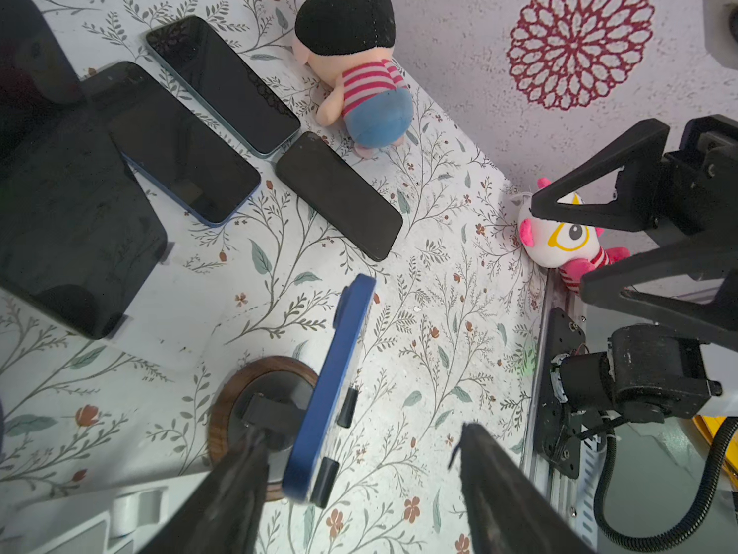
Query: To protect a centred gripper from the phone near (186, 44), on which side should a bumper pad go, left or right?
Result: left
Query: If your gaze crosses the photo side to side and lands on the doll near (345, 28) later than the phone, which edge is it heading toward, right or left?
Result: right
